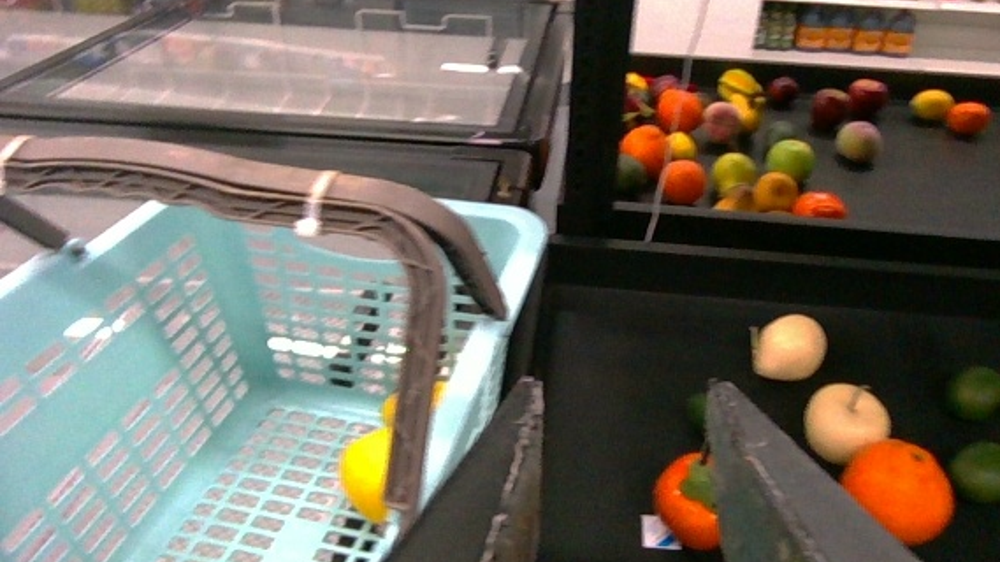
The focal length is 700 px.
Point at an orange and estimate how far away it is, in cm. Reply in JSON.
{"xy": [891, 476], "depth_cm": 64.4}
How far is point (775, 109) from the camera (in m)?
1.645
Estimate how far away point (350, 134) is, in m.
1.049
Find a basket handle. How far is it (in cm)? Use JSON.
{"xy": [232, 187], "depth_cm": 27.7}
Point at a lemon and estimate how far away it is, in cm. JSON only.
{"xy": [364, 459], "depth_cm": 46.7}
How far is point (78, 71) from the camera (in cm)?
122.1
